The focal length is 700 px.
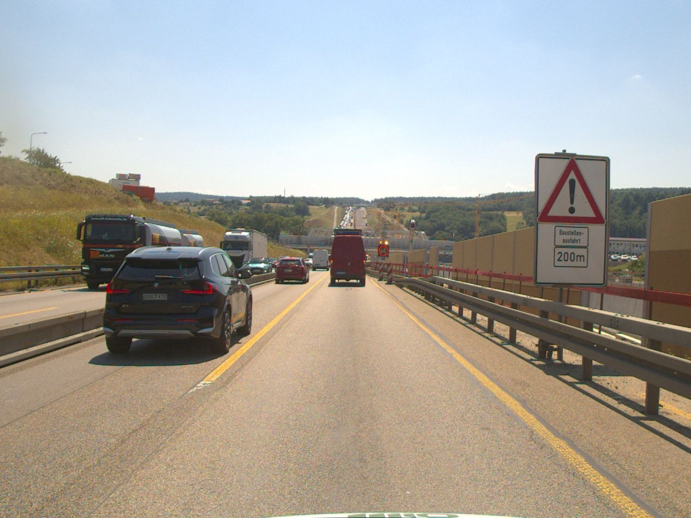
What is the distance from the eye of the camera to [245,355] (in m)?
10.8

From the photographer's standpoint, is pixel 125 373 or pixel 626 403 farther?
pixel 125 373

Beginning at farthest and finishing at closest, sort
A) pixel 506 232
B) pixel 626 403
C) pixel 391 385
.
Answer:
1. pixel 506 232
2. pixel 391 385
3. pixel 626 403

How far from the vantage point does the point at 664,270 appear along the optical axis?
57.5ft

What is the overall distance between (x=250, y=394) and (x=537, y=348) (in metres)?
5.91

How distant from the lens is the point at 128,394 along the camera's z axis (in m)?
7.70

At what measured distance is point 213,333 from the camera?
9.98 m

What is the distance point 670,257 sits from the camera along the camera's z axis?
17199 millimetres

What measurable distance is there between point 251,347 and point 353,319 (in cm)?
563

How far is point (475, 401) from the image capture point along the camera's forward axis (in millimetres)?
7526

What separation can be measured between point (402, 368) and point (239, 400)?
2.95 m

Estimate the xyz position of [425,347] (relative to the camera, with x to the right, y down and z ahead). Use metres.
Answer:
(1.39, 1.47, 12.15)

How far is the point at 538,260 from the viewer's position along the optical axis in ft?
35.4

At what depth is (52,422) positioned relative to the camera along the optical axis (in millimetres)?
6432

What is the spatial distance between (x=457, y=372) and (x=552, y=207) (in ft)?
10.8

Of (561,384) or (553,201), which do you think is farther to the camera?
(553,201)

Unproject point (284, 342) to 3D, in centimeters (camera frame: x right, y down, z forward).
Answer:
(-108, 142, 1242)

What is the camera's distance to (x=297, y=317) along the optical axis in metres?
17.8

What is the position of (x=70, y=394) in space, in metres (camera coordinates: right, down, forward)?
(-2.99, 1.41, 7.69)

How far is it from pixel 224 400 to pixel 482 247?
118 ft

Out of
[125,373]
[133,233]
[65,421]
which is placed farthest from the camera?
[133,233]

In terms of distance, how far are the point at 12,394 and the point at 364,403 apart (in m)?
3.82

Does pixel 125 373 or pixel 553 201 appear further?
pixel 553 201
